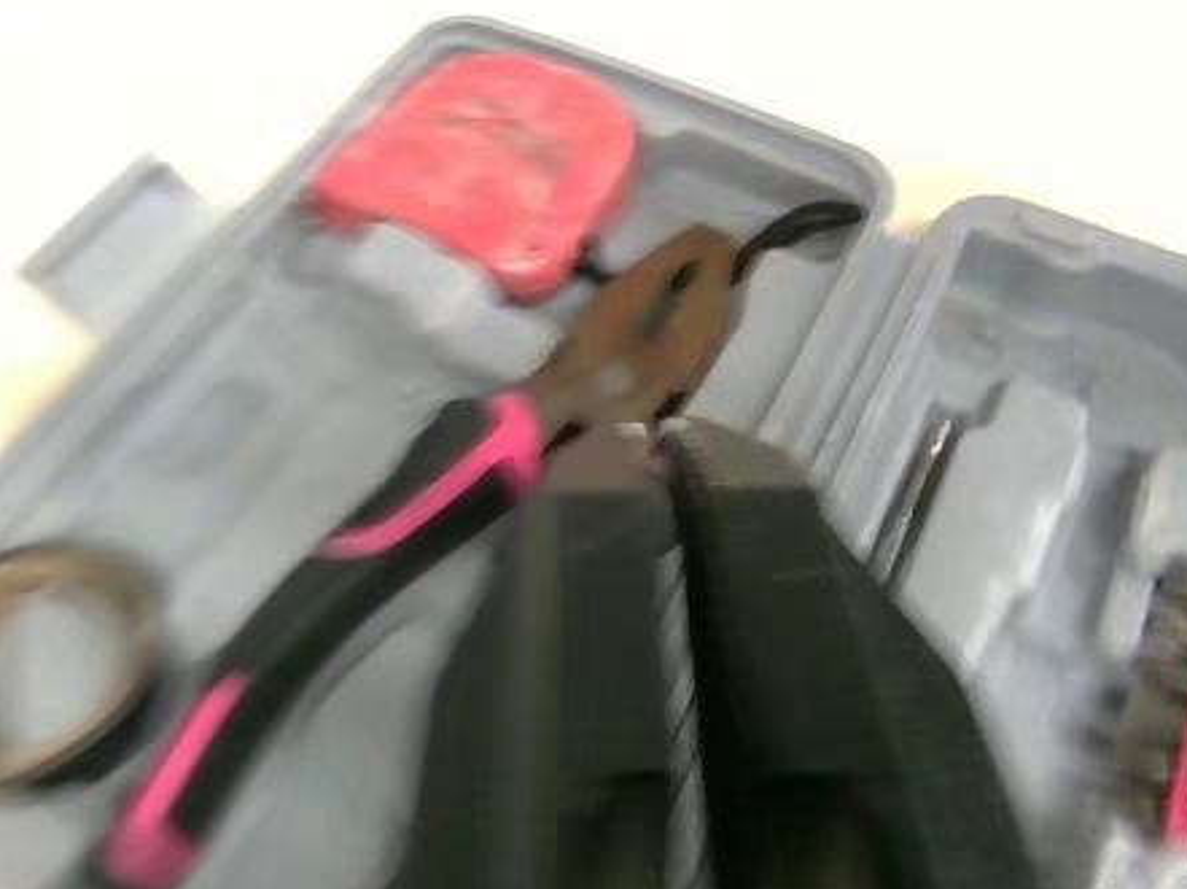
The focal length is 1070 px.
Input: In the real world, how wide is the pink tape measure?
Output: Roughly 59mm.
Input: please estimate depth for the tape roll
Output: Roughly 175mm.
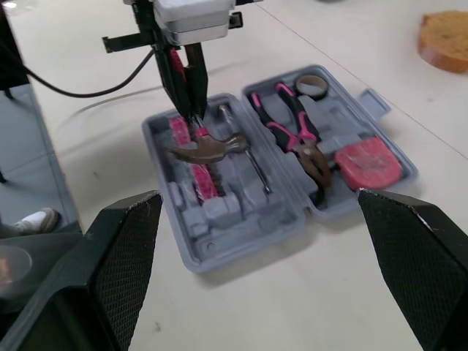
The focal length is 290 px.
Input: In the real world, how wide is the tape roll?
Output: Roughly 41mm.
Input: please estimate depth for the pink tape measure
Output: Roughly 290mm.
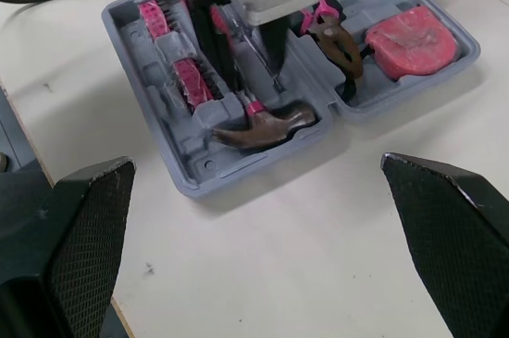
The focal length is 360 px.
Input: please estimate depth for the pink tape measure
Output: Roughly 272mm.
